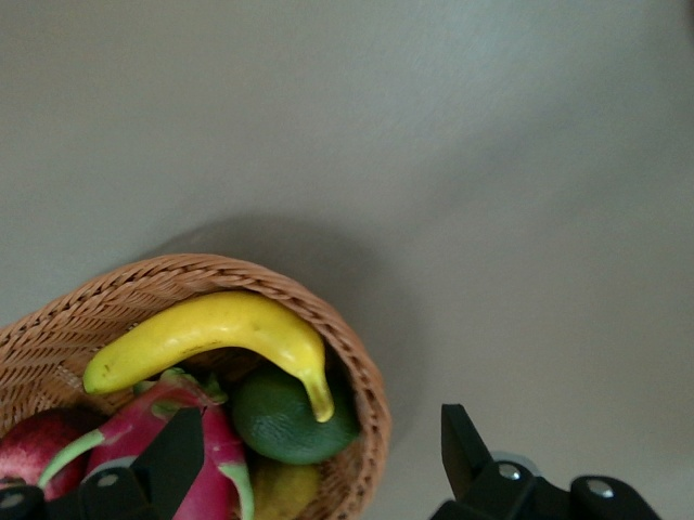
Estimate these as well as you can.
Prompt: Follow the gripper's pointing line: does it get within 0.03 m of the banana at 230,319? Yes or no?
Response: No

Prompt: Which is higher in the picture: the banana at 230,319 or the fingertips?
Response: The banana at 230,319

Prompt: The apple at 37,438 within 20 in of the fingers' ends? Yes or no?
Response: Yes

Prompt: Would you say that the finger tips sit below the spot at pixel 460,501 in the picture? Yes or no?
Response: No

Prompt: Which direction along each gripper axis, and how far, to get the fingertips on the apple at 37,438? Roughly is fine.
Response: 20 cm to the left, 8 cm down, 12 cm forward

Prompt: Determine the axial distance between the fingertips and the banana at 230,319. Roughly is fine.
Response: 11 cm

